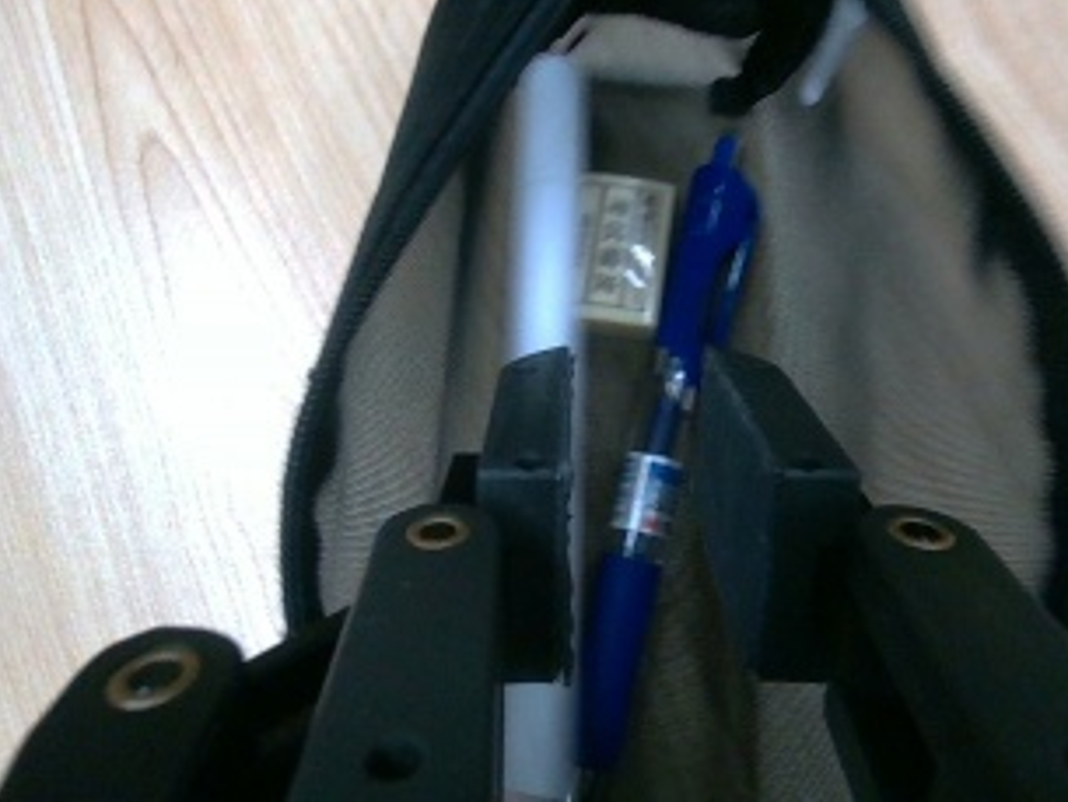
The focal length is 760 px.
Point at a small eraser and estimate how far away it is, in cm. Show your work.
Pixel: (625, 250)
Opposite edges: (615, 325), (630, 175)
Span in pixels = sqrt((630 - 615)^2 + (325 - 175)^2) = 151 px
True span ≈ 3.3 cm
Distance = focal length * true span / span in pixels = 760 * 3.3 / 151 = 16.6 cm
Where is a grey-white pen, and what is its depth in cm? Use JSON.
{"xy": [544, 190], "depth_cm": 15.0}
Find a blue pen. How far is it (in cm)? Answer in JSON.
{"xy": [702, 250], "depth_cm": 16.3}
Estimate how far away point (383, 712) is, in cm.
5.1
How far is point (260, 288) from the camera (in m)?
0.17
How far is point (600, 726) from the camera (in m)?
0.14
